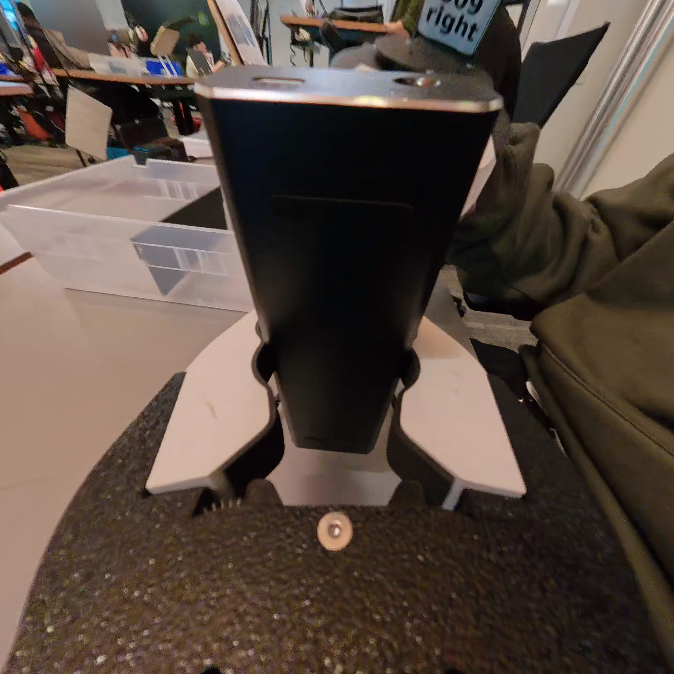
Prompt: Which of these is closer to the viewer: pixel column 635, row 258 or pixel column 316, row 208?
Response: pixel column 316, row 208

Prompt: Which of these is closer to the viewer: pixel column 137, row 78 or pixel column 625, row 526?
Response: pixel column 625, row 526

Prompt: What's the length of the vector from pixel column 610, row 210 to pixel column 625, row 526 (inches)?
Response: 10.8 inches

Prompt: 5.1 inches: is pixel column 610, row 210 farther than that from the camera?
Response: yep

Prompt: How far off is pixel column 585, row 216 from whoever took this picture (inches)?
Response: 10.9 inches

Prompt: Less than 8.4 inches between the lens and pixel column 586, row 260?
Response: nope

